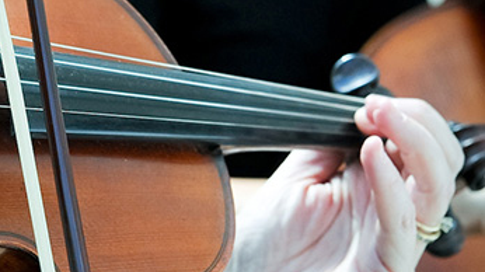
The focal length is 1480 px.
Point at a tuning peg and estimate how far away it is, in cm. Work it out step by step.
Pixel: (356, 76)
Edge pixels: (332, 69), (387, 90)
Size in the image = √((387 - 332)² + (90 - 69)²) = 59 px
Actual size ≈ 2.5 cm
Depth = focal length · actual size / size in the image = 1480 · 2.5 / 59 = 62.7 cm
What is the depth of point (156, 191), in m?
0.52
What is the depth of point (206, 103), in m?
0.54
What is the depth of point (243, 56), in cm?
70.4
